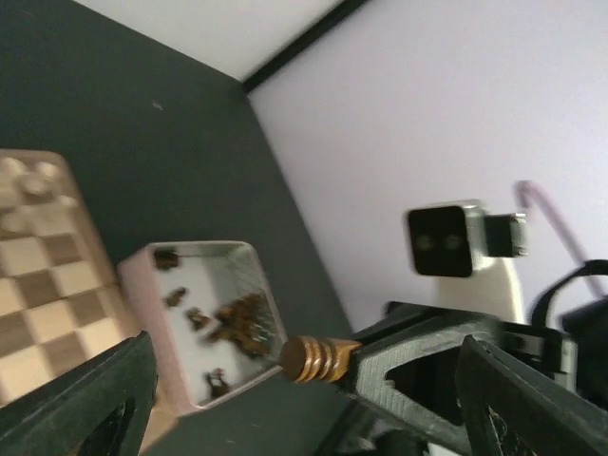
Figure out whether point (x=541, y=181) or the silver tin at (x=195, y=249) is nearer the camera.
The silver tin at (x=195, y=249) is closer to the camera.
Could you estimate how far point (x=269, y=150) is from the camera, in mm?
About 821 millimeters from the camera.
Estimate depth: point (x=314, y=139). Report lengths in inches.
33.2 inches from the camera.
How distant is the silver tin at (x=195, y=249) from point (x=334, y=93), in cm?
About 52.5 centimeters apart.
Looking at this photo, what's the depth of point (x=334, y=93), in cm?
Around 81.7 centimeters.
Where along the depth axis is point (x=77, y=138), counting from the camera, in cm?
Roughly 41.8 centimeters from the viewpoint.
